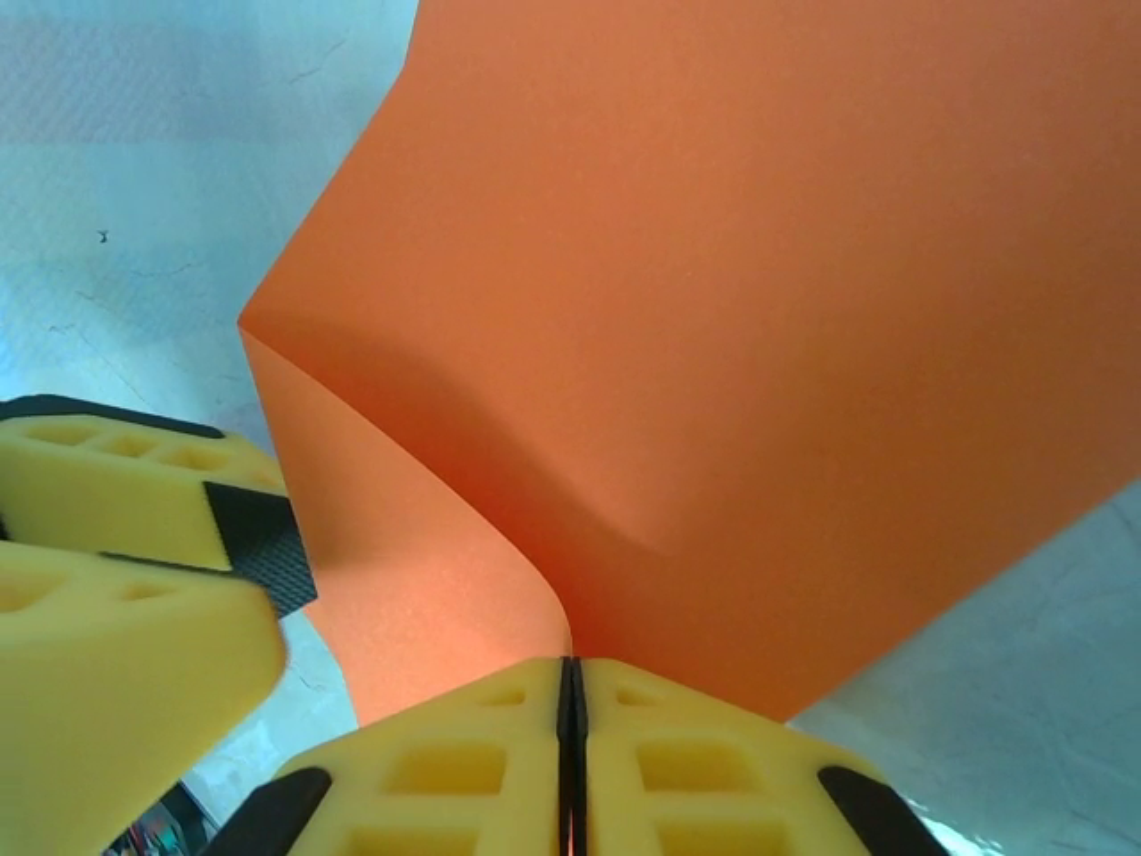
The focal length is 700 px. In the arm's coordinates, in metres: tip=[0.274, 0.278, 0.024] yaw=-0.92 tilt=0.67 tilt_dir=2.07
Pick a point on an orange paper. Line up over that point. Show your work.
Orange paper: at (735, 304)
Going straight down, the gripper lands at: (626, 645)
Gap right in the image ≈ 0.012 m
Gap up in the image ≈ 0.051 m
Image right, in the arm's axes = (cos(yaw), sin(yaw)) = (cos(-0.92), sin(-0.92)) = (0.606, -0.796)
Image up, in the arm's axes = (-sin(yaw), cos(yaw)) = (0.796, 0.606)
Move = gap right * image right + gap up * image up = 0.012 * (0.606, -0.796) + 0.051 * (0.796, 0.606) = (0.048, 0.021) m
New position = tip + move = (0.274, 0.278) + (0.048, 0.021) = (0.322, 0.299) m
Length of the move = sqrt(0.048^2 + 0.021^2) = 0.052 m
Already lined up (within 0.02 m)? 0.052 >= 0.02, so no
